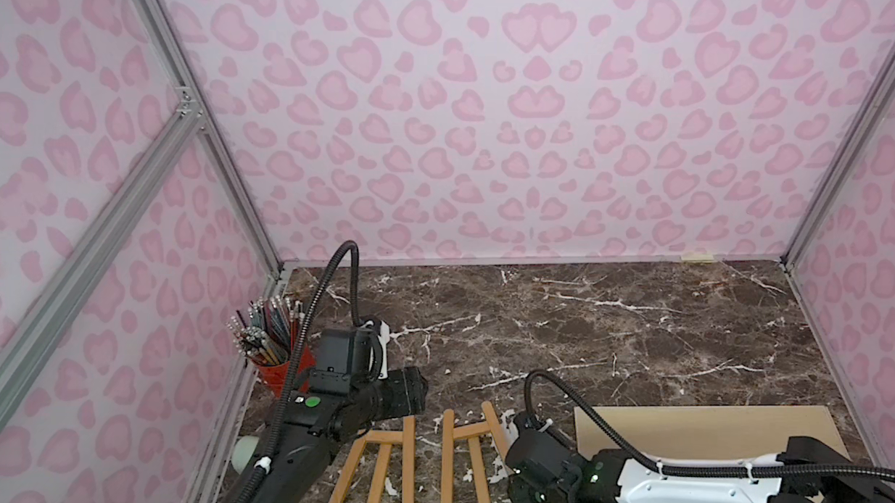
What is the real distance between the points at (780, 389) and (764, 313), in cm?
18.7
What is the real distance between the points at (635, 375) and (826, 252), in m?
0.518
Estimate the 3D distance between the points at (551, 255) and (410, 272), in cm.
32.9
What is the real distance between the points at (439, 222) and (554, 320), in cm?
33.4
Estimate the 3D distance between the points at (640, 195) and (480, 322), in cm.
43.1
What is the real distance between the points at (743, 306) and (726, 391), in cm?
22.8
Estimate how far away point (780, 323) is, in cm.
112.3
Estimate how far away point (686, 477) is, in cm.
55.2
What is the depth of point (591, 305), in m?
1.159
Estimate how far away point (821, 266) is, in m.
1.180
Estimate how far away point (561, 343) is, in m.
1.093
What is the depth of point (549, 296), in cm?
118.0
